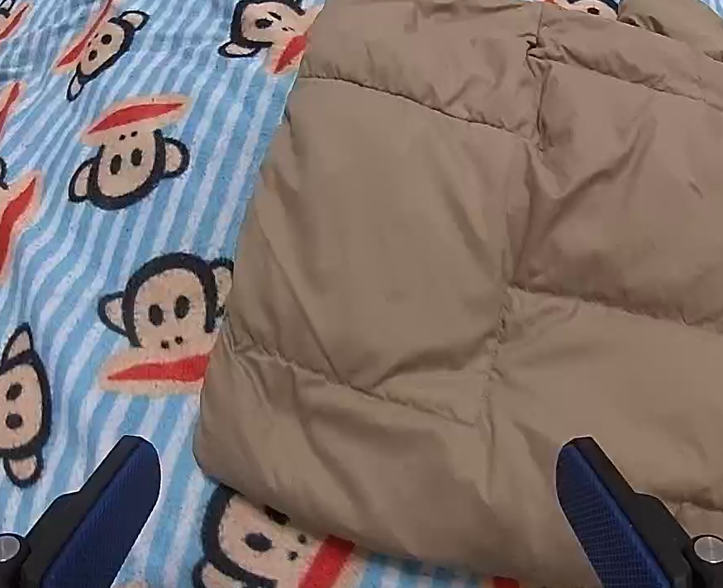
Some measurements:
1. Identify the one closer to the camera: the spot at pixel 601,481 or the spot at pixel 287,440.
1: the spot at pixel 287,440 2: the spot at pixel 601,481
2: the spot at pixel 601,481
2. is the spot at pixel 563,303 closer than 40 cm to the camera
1: Yes 2: No
1: Yes
3. i need the depth for the spot at pixel 491,88
1: 21 cm 2: 42 cm
1: 21 cm
4. How far is the spot at pixel 345,348 from the spot at pixel 287,440?
1: 4 cm 2: 6 cm
1: 4 cm
